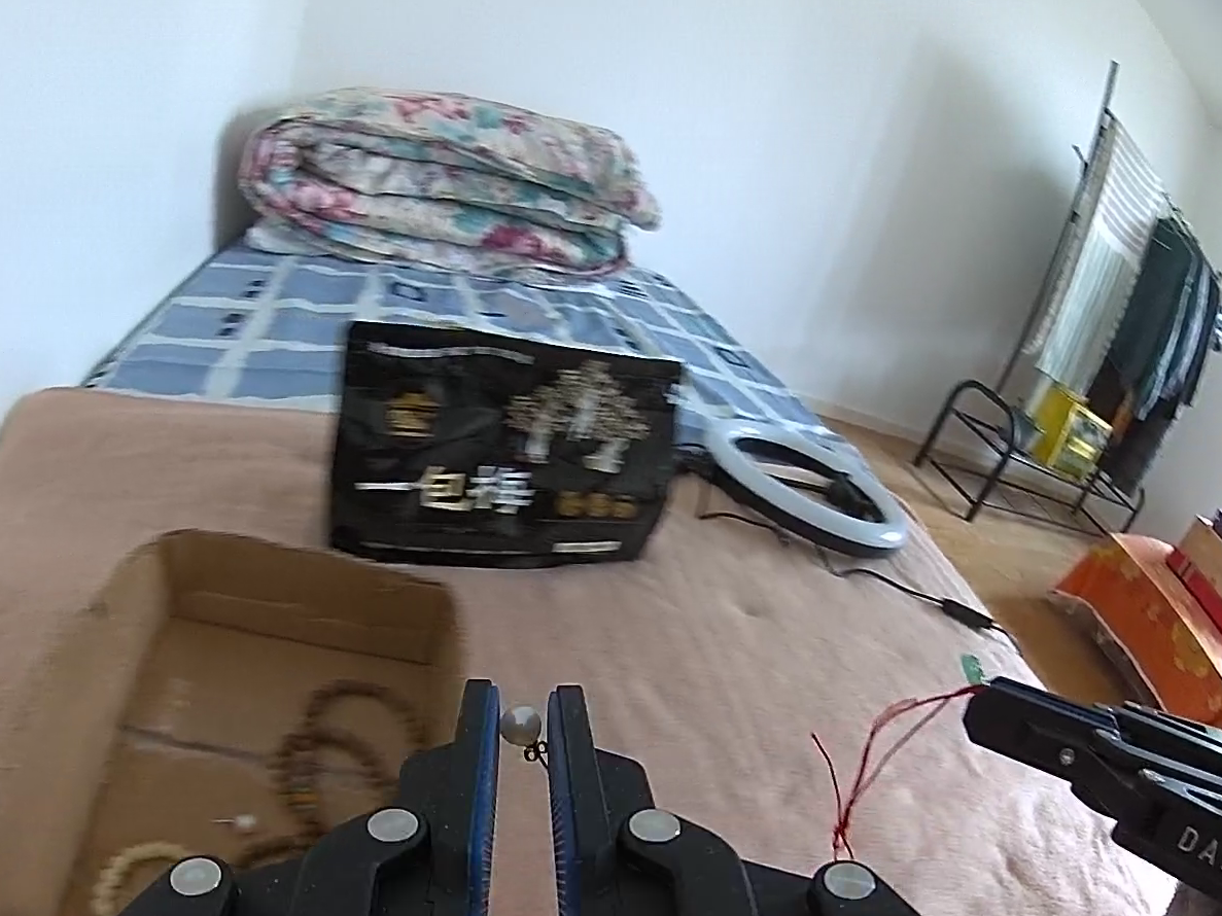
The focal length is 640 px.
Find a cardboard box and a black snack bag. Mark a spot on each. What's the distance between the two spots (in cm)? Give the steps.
Cardboard box: at (168, 698), depth: about 27.8 cm
Black snack bag: at (477, 447), depth: about 39.6 cm
Offset in the image plane: about 20.4 cm
Depth offset = 39.6 - 27.8 = 11.8 cm
Distance = sqrt(offset in the image plane^2 + depth offset^2) = sqrt(20.4^2 + 11.8^2) = 23.6 cm
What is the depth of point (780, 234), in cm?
155.2
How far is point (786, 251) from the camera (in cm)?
158.6
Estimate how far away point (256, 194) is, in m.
0.866
